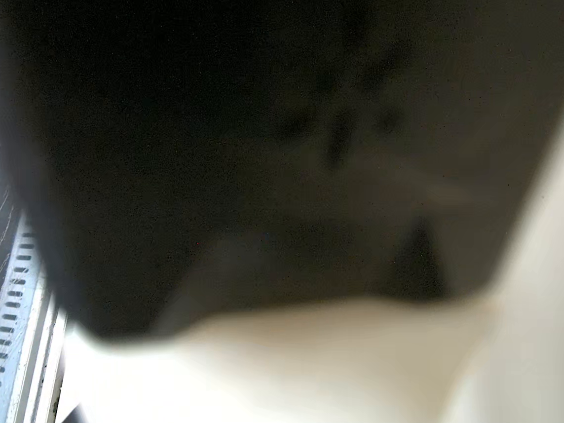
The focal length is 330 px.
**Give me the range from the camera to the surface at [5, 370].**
9.9 inches

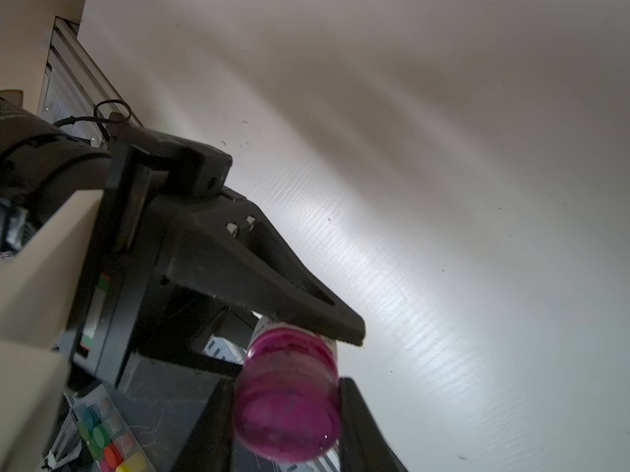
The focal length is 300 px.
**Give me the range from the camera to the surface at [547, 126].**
7.7 inches

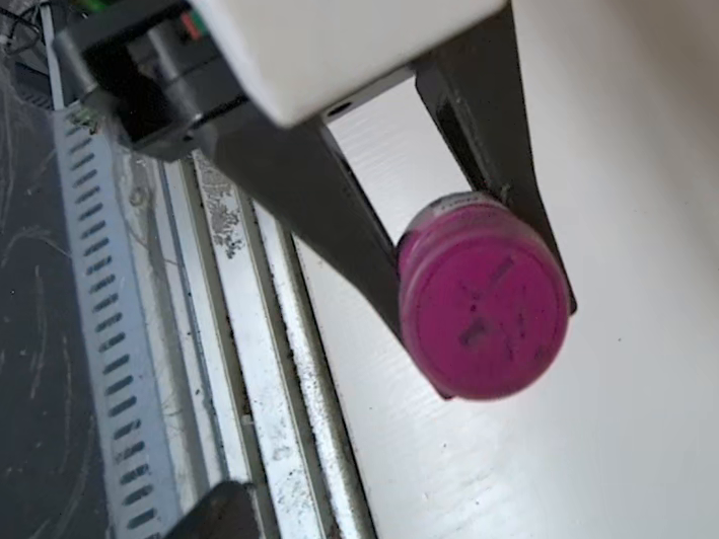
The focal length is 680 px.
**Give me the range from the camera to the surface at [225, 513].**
4.1 inches

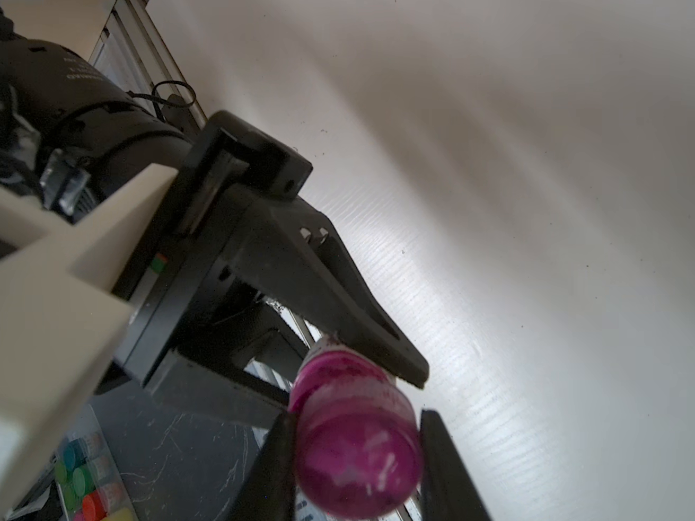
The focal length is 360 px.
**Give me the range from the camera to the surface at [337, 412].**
3.4 inches

